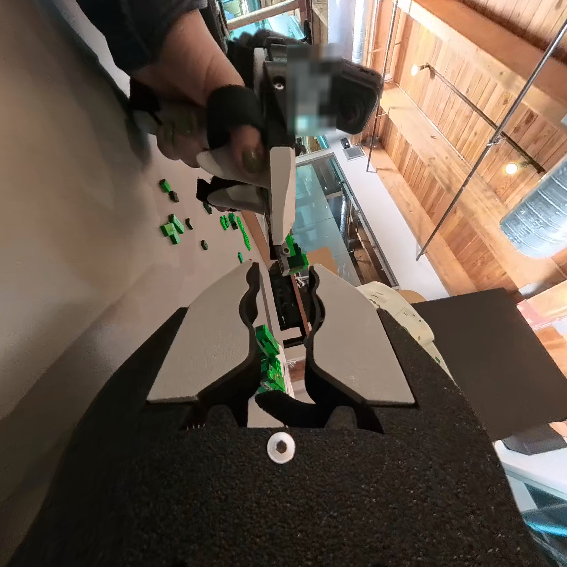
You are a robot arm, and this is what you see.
The point at 116,150 is at a depth of 145 mm.
The point at 459,41 appears at a camera distance of 2513 mm.
The distance from the camera to the point at 257,418 comes out to 273 mm.
The actual distance between the point at 385,265 and the point at 116,150 is close to 4637 mm.
